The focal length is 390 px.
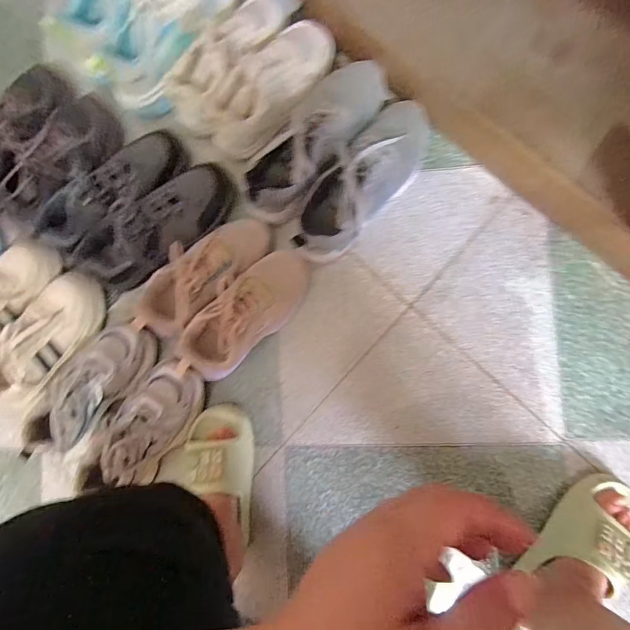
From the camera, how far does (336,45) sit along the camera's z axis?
0.647m

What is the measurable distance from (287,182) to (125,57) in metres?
0.336

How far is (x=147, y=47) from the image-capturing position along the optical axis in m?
0.615

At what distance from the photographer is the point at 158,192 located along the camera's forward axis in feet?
1.978

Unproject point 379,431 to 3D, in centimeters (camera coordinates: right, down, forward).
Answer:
(10.1, 18.2, 61.5)

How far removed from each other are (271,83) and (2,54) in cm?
65.5

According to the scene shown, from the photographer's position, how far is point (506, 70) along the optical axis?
531 millimetres

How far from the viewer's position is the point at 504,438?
593 millimetres

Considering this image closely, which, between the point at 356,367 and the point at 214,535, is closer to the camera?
the point at 214,535

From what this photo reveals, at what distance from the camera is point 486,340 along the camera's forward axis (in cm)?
60.4

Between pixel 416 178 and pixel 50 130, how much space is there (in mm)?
589

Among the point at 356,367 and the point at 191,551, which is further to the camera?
the point at 356,367

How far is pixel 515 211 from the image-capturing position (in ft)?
2.035

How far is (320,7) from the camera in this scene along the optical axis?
637mm

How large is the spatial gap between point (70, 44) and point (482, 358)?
822mm

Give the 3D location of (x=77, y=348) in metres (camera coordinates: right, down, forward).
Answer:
(-0.388, 0.054, 0.642)

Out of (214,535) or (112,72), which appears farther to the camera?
(112,72)

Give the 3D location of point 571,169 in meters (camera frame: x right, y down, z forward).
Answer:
(0.327, -0.185, 0.500)

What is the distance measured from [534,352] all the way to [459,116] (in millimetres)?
366

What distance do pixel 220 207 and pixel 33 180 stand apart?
0.289 m

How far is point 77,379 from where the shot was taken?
59.1cm
